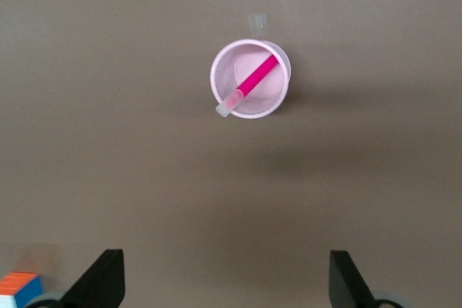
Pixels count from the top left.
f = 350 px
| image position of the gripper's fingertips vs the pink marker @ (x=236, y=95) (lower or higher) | lower |
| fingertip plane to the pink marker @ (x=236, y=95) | 0.271 meters |
